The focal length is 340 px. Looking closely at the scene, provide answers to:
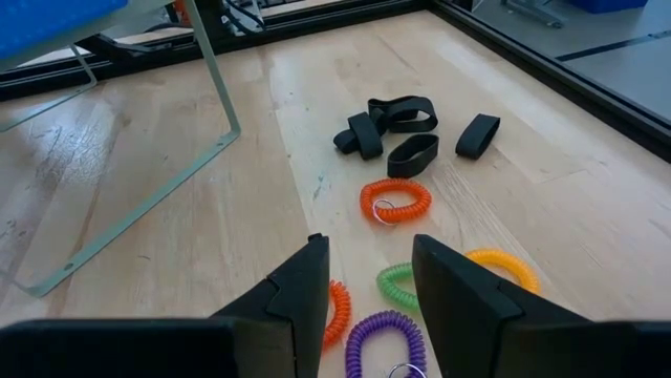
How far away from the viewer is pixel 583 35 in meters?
2.303

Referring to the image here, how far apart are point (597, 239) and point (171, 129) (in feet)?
1.392

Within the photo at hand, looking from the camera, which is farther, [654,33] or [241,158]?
[654,33]

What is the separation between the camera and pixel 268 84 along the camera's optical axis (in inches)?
17.77

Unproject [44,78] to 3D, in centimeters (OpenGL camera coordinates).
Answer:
(-44.0, 17.0, -50.3)

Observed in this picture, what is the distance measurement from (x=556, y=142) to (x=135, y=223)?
387 mm

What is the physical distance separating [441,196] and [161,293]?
0.743ft

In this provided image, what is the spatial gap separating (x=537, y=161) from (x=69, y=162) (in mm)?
478

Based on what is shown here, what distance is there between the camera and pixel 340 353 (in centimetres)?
20.1

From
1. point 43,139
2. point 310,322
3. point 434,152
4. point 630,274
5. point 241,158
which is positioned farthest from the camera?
point 43,139

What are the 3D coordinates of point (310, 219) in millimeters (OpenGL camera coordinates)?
(-21, -23, -277)

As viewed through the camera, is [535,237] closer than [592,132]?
Yes

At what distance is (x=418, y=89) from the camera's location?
401 mm

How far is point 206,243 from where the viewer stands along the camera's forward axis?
0.271 metres

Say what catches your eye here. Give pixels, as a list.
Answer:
- green ring (396, 284)
- orange-red ring (338, 309)
- purple ring (383, 341)
- black bands (419, 161)
- yellow ring (505, 264)

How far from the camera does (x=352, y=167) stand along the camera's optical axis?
0.317 meters

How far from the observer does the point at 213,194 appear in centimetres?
31.0

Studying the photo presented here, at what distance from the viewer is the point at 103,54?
49.6cm
